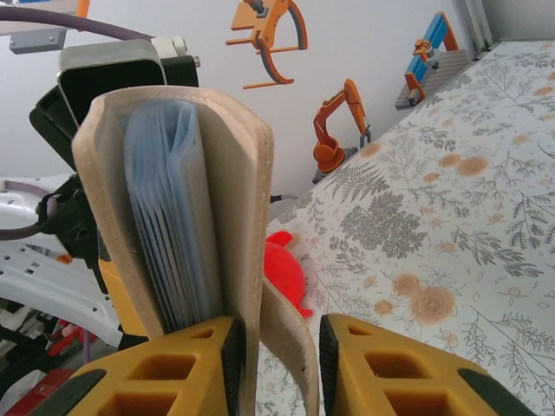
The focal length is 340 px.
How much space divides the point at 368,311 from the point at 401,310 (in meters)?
0.041

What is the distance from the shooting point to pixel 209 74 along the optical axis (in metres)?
0.638

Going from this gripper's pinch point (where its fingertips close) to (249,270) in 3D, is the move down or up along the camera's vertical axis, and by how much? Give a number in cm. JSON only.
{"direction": "up", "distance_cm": 2.0}

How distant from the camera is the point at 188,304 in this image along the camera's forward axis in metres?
0.082

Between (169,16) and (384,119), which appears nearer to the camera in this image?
(169,16)

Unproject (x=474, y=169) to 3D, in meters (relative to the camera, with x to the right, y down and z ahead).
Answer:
(0.272, -0.053, 0.471)

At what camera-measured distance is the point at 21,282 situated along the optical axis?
37.9 centimetres

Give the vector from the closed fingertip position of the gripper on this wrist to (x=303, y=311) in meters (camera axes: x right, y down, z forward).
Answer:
(0.034, 0.108, 0.373)

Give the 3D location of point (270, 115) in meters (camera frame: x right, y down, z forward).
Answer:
(-0.015, -0.187, 0.698)

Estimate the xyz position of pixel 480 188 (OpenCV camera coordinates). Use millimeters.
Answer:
(263, -24, 441)

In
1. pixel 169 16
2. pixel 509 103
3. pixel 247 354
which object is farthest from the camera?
pixel 169 16

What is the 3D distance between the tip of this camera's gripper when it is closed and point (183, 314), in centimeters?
2.7

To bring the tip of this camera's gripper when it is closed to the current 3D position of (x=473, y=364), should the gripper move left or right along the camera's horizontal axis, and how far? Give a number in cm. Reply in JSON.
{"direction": "right", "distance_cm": 3.7}

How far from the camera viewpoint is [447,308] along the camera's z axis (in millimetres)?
357

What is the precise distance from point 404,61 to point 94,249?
0.733m

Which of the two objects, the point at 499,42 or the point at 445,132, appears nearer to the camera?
the point at 445,132

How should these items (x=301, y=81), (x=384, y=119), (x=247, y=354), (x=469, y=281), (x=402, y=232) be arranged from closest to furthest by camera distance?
(x=247, y=354) → (x=469, y=281) → (x=402, y=232) → (x=301, y=81) → (x=384, y=119)

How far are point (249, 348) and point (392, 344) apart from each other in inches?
1.45

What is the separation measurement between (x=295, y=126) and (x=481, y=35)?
44.2cm

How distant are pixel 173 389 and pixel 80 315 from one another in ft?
1.351

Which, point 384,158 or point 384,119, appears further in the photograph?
point 384,119

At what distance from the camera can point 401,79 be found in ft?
2.411

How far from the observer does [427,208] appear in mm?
472

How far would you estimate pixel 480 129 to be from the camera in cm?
52.1

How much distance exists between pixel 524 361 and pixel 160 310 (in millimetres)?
330

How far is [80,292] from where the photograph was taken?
1.322 ft

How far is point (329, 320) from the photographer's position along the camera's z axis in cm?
8.5
